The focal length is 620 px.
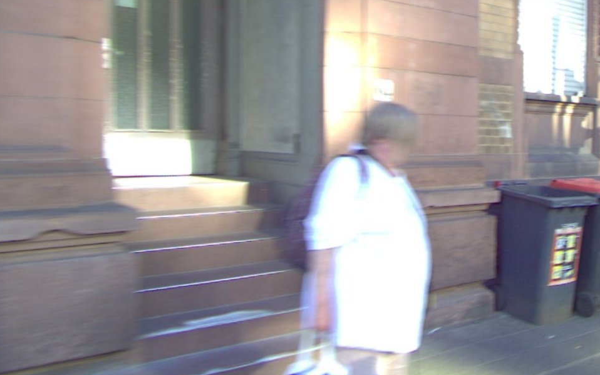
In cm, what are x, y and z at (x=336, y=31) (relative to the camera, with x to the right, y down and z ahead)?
(25, -104, 427)

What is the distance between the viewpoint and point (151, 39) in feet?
18.6

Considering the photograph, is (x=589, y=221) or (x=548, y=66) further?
(x=548, y=66)

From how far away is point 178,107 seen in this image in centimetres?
581

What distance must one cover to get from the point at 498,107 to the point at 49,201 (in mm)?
3668

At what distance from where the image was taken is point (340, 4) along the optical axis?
4.26 meters

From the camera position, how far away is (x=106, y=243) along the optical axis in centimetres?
421

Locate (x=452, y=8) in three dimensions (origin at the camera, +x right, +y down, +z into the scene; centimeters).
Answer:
(117, -133, 462)

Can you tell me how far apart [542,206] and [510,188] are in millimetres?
330

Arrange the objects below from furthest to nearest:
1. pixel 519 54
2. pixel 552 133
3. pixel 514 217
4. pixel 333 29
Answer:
1. pixel 552 133
2. pixel 519 54
3. pixel 514 217
4. pixel 333 29

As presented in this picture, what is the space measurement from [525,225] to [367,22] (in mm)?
1995

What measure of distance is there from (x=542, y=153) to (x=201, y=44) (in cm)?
336

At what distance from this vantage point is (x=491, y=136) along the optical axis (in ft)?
17.5

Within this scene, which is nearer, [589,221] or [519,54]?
[589,221]

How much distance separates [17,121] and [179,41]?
104 inches

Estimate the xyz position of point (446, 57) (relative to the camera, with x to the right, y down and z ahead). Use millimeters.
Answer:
(1115, -956, 4607)

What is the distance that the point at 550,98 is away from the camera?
19.2 ft

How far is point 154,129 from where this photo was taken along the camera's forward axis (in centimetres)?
573

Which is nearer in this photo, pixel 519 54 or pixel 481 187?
pixel 481 187

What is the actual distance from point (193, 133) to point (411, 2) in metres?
2.44

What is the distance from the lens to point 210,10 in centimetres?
588

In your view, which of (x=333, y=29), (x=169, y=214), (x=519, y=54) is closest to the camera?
(x=333, y=29)

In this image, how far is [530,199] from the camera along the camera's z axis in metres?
4.70
